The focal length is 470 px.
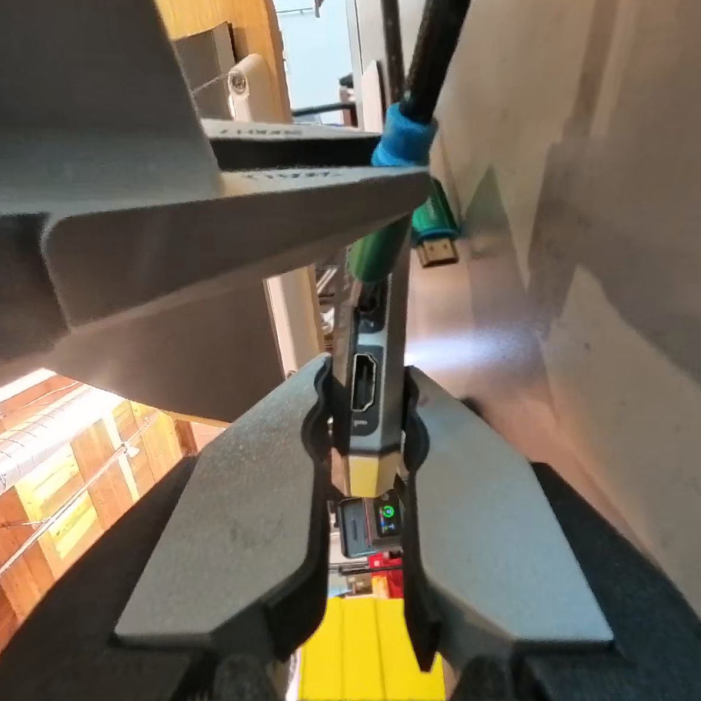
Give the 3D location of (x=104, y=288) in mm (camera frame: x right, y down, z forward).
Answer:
(-31, -7, 63)

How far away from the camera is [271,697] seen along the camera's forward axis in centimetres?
5.2

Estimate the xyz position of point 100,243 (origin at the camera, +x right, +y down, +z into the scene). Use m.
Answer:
(-0.030, -0.012, 0.061)

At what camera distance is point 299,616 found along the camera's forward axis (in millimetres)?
67

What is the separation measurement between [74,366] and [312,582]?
616 mm

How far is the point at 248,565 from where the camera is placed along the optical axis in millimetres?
70

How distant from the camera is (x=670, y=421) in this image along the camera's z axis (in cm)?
6.5

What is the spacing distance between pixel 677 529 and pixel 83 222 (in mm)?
88

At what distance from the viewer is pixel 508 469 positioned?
89 mm

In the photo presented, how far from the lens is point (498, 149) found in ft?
0.423

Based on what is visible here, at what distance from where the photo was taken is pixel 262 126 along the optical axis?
108 mm

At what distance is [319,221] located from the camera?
0.079 metres

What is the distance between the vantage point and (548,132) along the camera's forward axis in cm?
9.8

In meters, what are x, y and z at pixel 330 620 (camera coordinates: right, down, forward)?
(-0.014, 0.196, 0.318)
